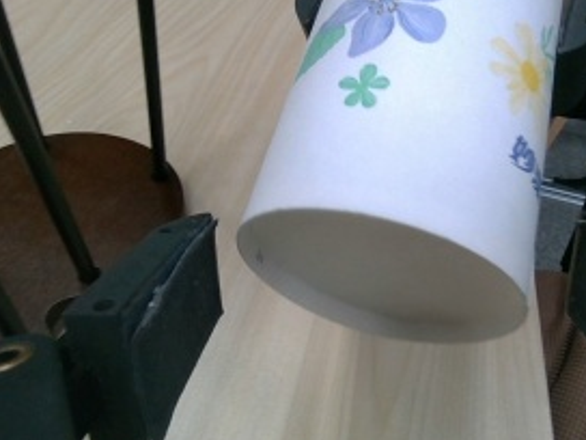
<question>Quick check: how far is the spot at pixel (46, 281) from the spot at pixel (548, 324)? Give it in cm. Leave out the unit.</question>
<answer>28.0</answer>
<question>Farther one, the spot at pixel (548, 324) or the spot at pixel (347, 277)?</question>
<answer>spot at pixel (548, 324)</answer>
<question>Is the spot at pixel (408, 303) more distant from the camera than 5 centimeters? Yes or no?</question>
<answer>yes</answer>
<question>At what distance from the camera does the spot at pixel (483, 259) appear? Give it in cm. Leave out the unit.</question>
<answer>7.2</answer>
